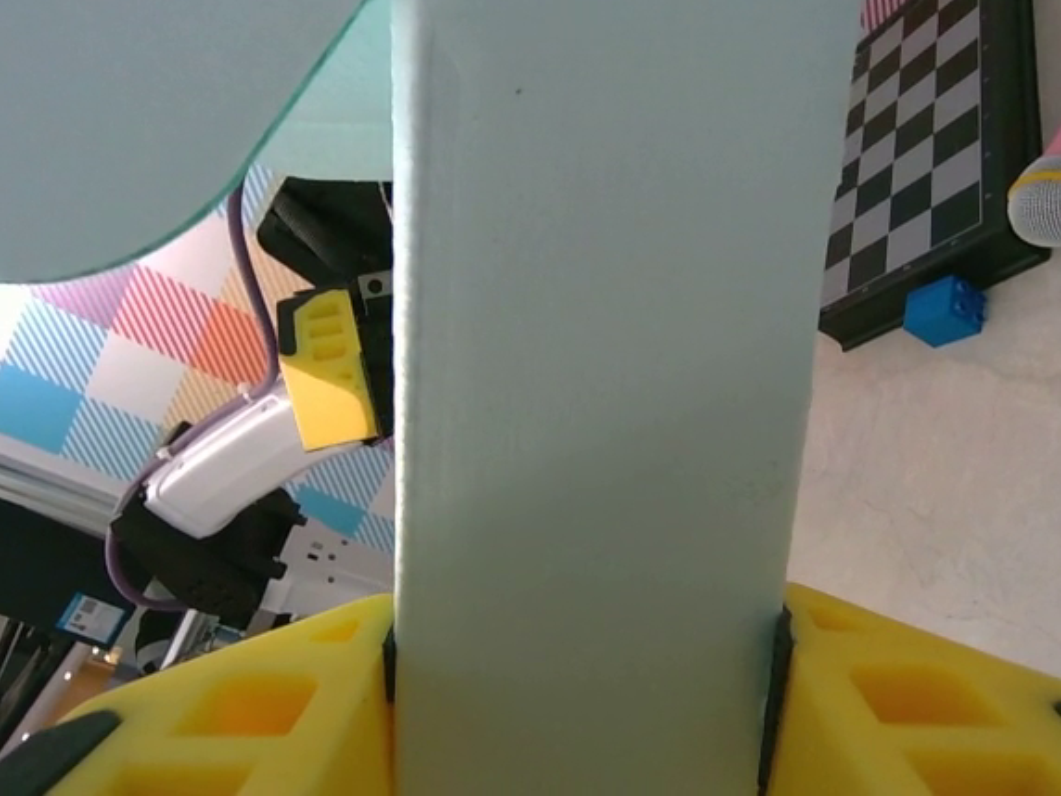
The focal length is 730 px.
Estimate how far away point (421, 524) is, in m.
0.073
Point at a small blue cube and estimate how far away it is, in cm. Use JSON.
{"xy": [948, 308], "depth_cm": 48.8}
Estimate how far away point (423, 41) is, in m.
0.064
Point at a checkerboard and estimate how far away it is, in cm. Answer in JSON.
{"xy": [943, 132], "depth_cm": 56.6}
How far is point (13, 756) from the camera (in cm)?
5.7
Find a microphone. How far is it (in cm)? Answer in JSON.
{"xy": [1060, 193], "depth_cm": 43.7}
